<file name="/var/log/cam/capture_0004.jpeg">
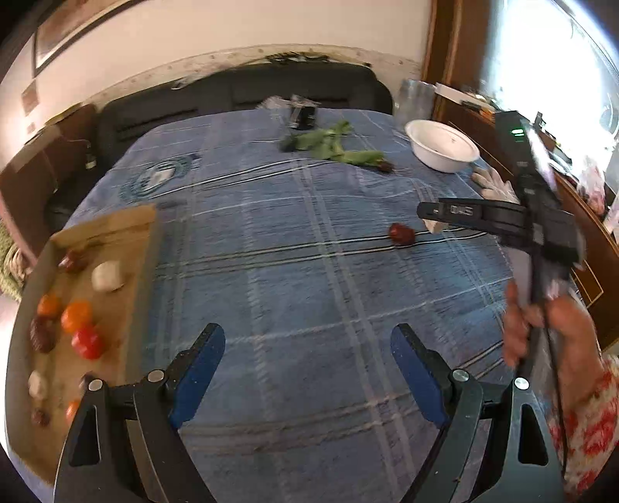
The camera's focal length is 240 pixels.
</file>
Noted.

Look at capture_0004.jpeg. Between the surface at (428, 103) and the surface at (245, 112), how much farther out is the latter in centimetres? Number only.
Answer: 13.7
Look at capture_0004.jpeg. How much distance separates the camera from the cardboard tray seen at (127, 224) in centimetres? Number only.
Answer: 21.6
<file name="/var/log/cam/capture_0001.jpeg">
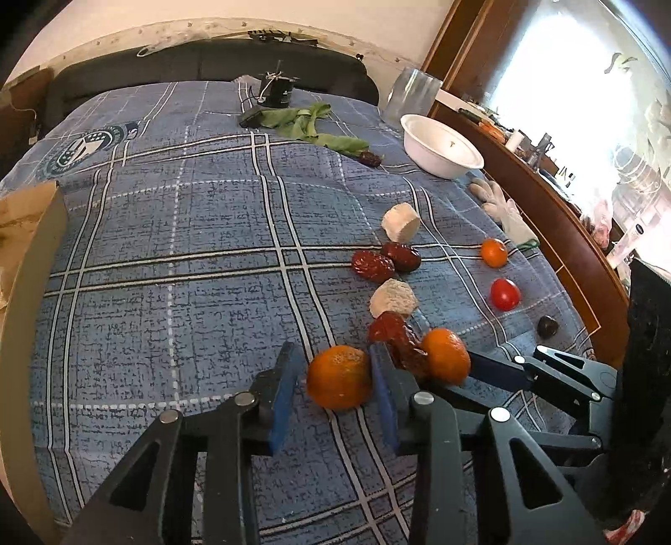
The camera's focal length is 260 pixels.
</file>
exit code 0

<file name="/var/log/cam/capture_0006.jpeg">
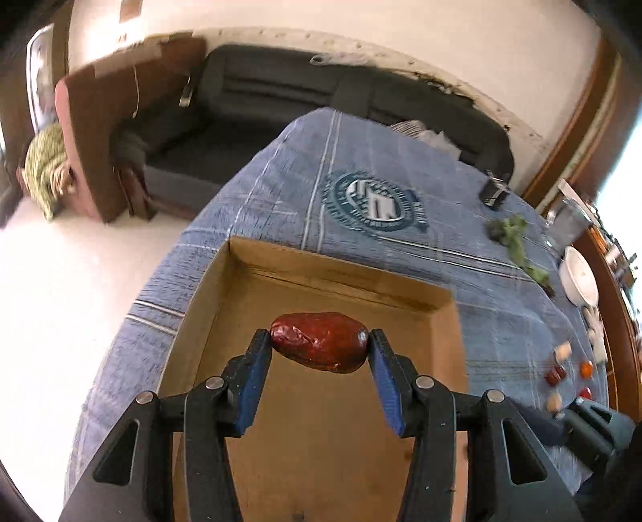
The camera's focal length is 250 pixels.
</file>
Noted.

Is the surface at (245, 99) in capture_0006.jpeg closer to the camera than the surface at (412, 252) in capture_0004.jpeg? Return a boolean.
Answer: false
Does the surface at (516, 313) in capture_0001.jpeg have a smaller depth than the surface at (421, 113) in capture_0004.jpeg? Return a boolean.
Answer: true
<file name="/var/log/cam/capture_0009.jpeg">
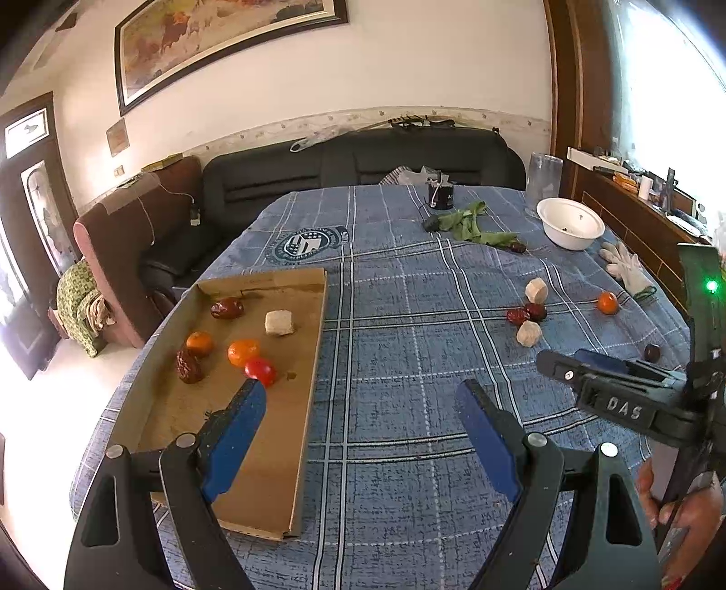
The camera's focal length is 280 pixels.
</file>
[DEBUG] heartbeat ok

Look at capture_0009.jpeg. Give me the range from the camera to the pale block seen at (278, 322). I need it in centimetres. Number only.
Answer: 30.0
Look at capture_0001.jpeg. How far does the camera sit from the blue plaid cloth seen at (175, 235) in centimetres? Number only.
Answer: 14.7
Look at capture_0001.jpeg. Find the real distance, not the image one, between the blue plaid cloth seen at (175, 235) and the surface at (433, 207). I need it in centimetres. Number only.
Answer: 24.0
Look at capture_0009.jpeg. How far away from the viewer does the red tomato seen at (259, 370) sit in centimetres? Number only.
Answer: 24.5
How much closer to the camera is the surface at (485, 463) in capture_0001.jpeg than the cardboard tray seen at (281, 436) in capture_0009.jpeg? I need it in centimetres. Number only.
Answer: 16.4
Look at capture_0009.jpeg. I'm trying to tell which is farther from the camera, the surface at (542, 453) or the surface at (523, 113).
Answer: surface at (523, 113)
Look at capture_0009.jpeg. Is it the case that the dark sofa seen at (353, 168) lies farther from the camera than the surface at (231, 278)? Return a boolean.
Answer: true
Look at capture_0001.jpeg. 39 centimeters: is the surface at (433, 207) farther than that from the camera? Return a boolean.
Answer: false
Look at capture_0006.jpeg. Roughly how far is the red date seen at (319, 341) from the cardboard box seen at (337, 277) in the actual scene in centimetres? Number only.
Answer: 10.4
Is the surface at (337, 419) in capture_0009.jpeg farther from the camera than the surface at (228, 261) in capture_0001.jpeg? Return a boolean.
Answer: true
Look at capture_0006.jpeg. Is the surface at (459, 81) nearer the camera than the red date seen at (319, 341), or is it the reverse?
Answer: red date seen at (319, 341)
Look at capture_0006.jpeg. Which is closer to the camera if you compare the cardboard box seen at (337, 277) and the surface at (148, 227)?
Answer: cardboard box seen at (337, 277)
